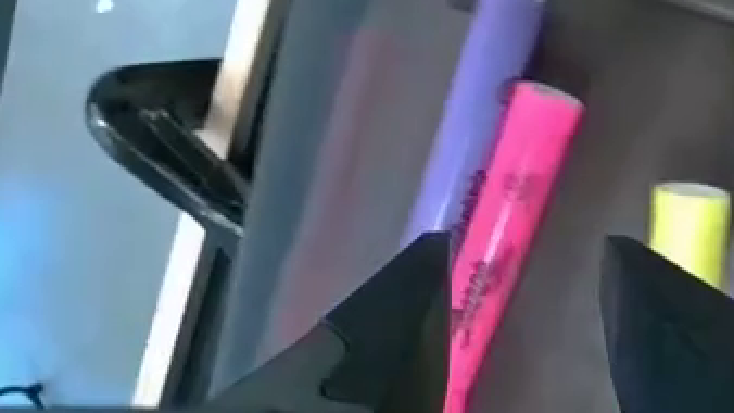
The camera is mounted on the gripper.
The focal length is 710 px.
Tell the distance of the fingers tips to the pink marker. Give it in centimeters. 7.5cm.
